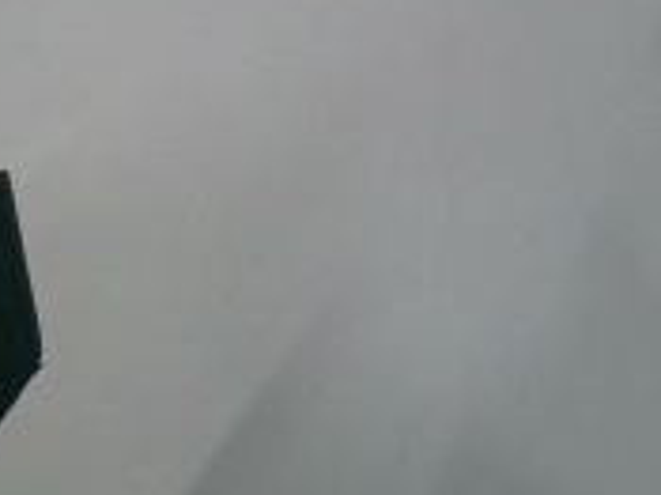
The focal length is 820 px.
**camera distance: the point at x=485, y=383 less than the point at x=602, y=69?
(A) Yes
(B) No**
A

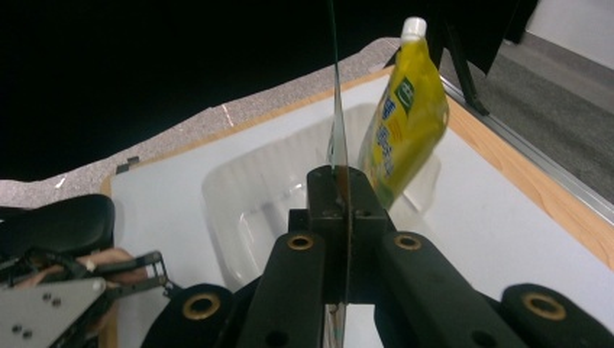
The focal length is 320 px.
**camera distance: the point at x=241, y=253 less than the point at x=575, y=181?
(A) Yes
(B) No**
A

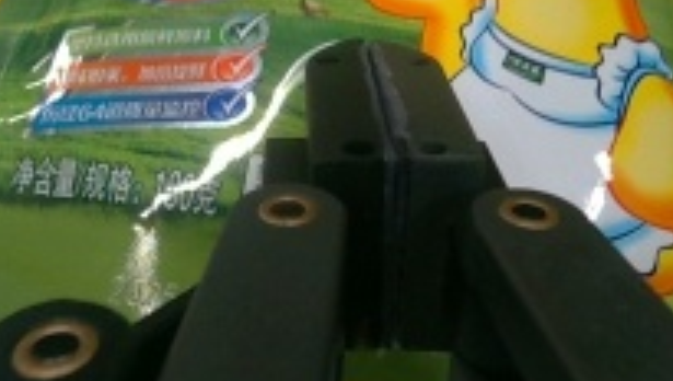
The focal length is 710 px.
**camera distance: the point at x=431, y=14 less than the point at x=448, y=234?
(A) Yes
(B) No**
B

